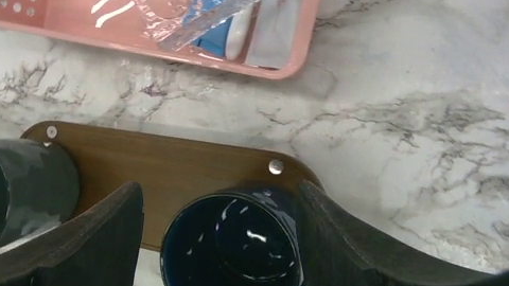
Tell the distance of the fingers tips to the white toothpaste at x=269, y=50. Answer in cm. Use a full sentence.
Measured from the fingertips, the white toothpaste at x=269, y=50 is 19.1 cm away.
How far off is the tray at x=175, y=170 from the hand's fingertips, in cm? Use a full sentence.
From the fingertips, the distance to the tray at x=175, y=170 comes to 21.1 cm.
